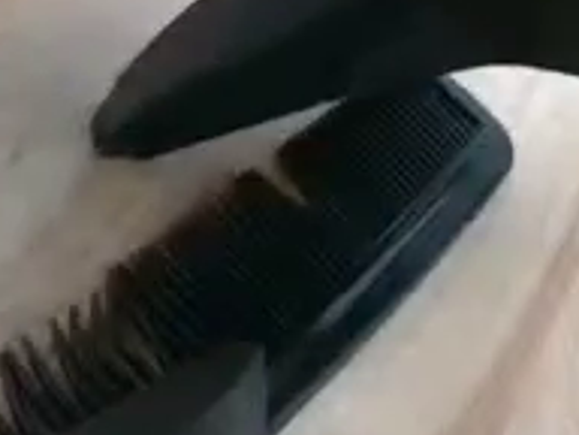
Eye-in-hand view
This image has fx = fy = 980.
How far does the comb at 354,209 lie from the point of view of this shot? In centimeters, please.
13.1
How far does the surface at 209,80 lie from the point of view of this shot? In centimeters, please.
11.2
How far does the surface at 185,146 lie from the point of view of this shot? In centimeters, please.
12.2
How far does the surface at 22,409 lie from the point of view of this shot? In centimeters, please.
10.9
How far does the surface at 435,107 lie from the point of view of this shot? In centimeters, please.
14.1
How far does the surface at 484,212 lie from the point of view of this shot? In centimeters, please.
14.4
